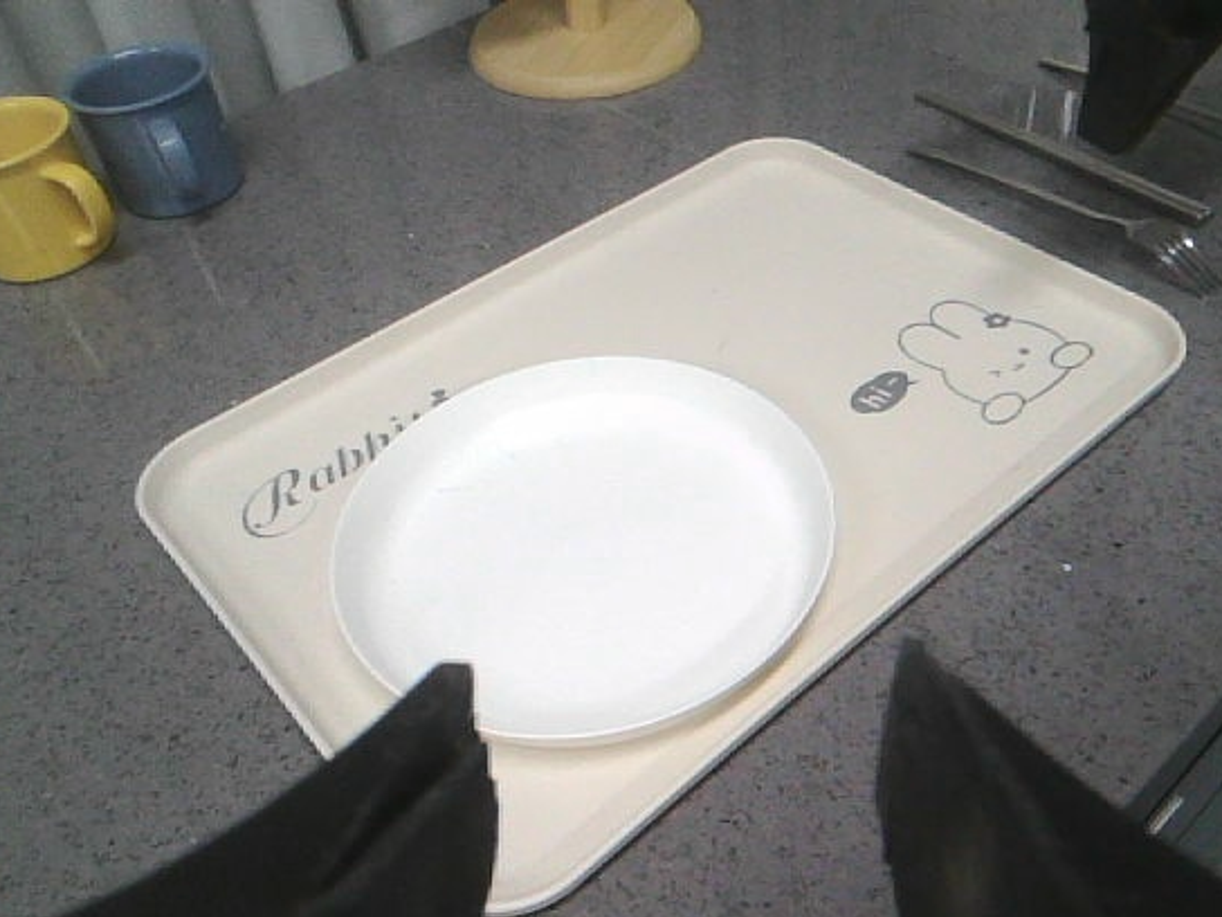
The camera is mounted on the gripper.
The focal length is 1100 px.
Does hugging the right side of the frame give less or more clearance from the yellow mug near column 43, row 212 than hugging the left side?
More
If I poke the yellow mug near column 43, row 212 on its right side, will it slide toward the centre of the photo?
No
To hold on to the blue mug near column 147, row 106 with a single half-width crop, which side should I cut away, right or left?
Right
